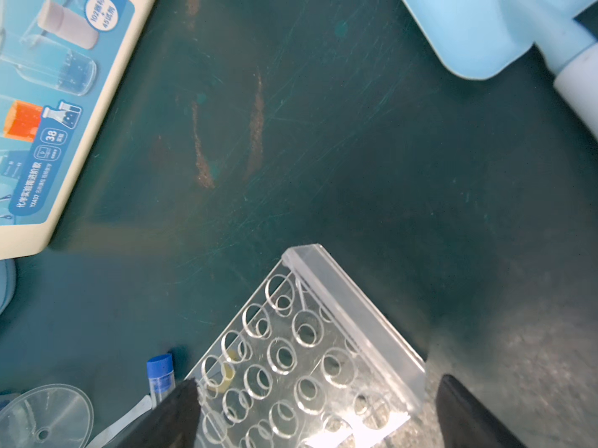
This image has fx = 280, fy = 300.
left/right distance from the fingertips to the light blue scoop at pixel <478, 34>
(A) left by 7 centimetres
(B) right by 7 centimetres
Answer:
(B)
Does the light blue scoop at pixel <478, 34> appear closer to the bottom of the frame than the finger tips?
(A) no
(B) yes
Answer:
(A)
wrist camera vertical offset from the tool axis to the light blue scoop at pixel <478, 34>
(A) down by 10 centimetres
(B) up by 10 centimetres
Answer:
(B)
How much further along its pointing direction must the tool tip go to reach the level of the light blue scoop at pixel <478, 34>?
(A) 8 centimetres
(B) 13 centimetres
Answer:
(A)
